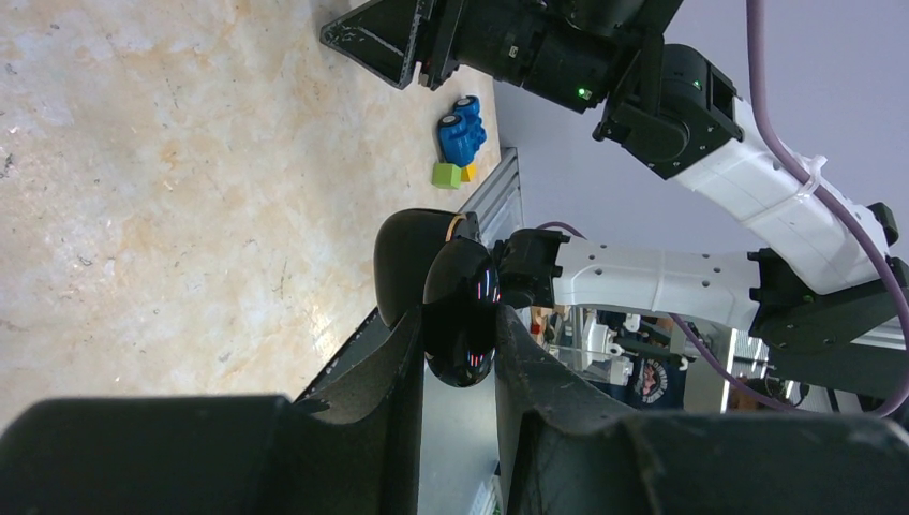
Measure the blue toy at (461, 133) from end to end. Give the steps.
True size ≈ 7.8 cm
Edges: (455, 103), (468, 163)
Size in the image = sqrt((468 - 455)^2 + (163 - 103)^2) = 61 px
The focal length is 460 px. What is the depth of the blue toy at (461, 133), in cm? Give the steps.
Depth = focal length * true size / size in the image = 460 * 7.8 / 61 = 58.8 cm
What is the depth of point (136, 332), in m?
0.252
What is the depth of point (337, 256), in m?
0.404
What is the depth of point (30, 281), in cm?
20.7
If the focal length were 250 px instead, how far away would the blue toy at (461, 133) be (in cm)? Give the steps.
Depth = focal length * true size / size in the image = 250 * 7.8 / 61 = 32.0 cm
